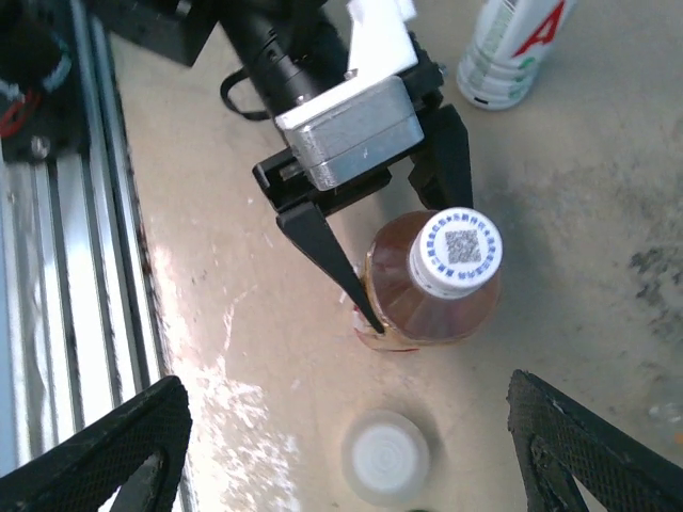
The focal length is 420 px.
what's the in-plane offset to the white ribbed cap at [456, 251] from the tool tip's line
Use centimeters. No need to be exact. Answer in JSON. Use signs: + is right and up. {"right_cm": 4, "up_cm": 1}
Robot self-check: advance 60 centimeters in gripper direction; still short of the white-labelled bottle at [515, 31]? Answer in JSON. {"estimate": false}
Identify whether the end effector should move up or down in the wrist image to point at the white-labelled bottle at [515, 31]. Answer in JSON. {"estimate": "up"}
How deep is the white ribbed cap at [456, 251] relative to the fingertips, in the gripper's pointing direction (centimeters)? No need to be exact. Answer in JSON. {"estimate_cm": 6}
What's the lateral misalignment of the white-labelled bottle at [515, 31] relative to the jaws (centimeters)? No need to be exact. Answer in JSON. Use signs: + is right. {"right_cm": 12}
